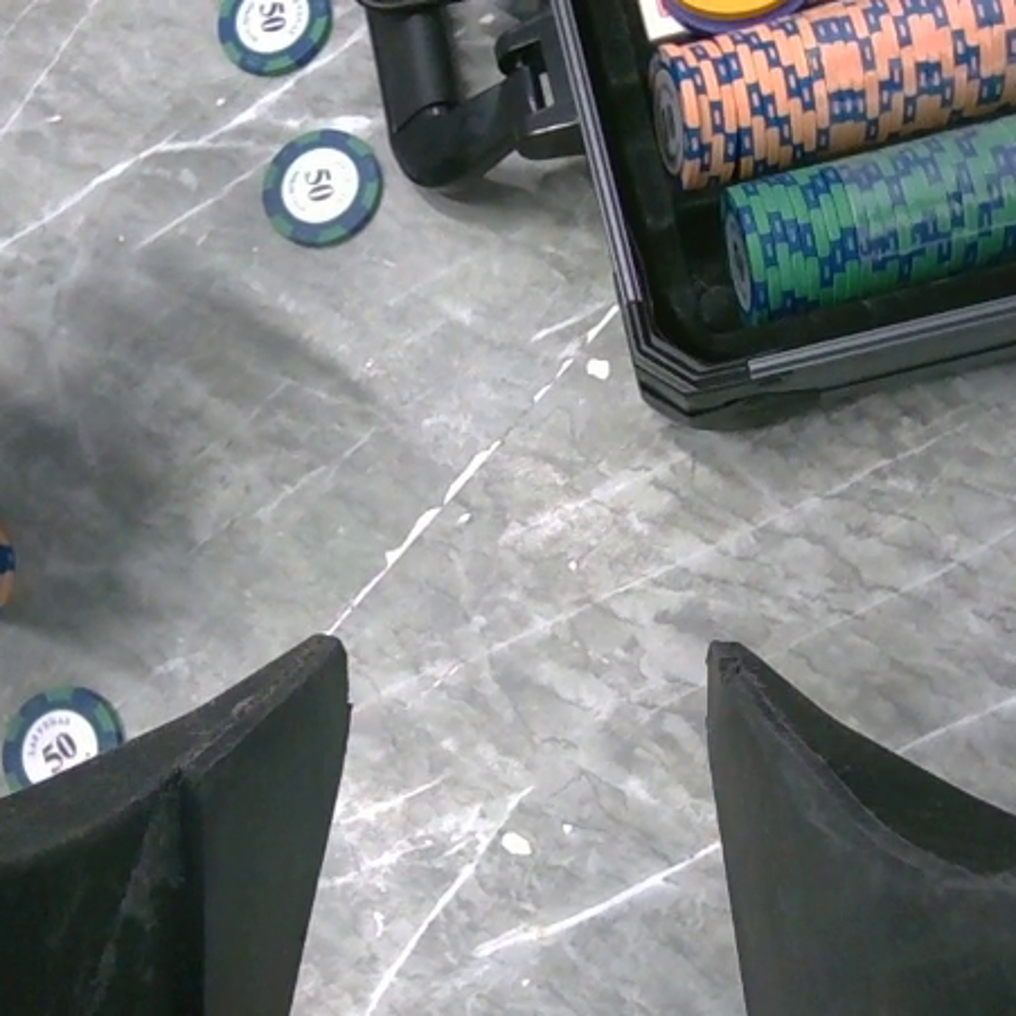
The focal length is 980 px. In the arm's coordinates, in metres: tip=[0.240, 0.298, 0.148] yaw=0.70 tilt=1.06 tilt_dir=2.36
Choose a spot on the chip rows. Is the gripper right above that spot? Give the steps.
Chip rows: at (985, 136)
Spot straight below the gripper: (623, 685)
Offset right in the image ≈ 0.099 m
Offset up in the image ≈ 0.135 m
Image right, in the arm's axes = (cos(yaw), sin(yaw)) = (cos(0.70), sin(0.70)) = (0.765, 0.644)
Image up, in the arm's axes = (-sin(yaw), cos(yaw)) = (-0.644, 0.765)
Move = offset right * image right + offset up * image up = 0.099 * (0.765, 0.644) + 0.135 * (-0.644, 0.765) = (-0.011, 0.167) m
New position = tip + move = (0.240, 0.298) + (-0.011, 0.167) = (0.229, 0.465) m
Distance to move = sqrt((-0.011)^2 + 0.167^2) = 0.167 m
Lined up (within 0.02 m)? 0.167 >= 0.02, so no
